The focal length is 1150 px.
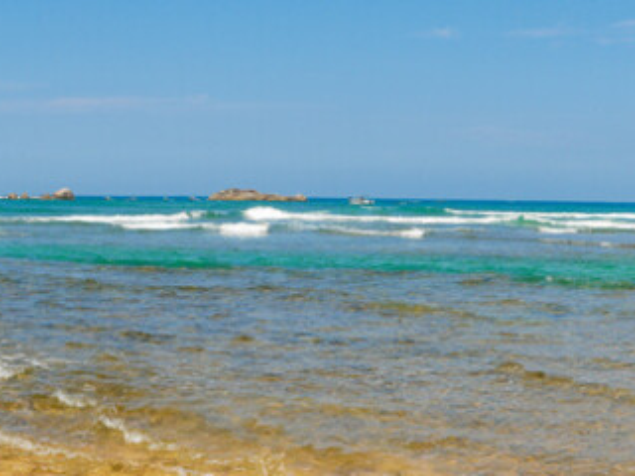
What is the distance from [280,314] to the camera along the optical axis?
1245cm

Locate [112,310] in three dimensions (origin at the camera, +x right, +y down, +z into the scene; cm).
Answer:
(-223, 80, 1244)

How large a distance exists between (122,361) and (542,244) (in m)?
26.3

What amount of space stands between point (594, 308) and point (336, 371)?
627 cm

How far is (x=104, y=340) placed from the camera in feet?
32.2

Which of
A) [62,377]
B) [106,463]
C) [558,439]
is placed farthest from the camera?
[62,377]

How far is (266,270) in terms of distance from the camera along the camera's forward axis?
20.1 meters

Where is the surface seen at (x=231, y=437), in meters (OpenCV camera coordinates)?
(-0.46, 1.06, 6.15)

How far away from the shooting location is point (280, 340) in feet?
33.5

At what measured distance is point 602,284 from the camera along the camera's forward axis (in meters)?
18.1

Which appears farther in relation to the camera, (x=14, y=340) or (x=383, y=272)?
(x=383, y=272)

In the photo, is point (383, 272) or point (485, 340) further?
point (383, 272)

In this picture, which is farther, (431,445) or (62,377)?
(62,377)

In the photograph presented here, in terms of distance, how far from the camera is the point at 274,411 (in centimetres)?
686

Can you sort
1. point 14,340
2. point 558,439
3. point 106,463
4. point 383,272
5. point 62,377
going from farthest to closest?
1. point 383,272
2. point 14,340
3. point 62,377
4. point 558,439
5. point 106,463

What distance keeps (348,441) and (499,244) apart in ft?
90.2

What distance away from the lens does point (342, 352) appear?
9536 mm

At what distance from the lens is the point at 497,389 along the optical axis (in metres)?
7.95

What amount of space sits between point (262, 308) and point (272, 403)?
595 centimetres

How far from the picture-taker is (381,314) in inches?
500

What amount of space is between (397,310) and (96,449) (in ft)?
25.4

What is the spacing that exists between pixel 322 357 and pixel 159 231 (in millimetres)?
33864

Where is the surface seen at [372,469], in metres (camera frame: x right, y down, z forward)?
(0.24, 1.09, 5.61)
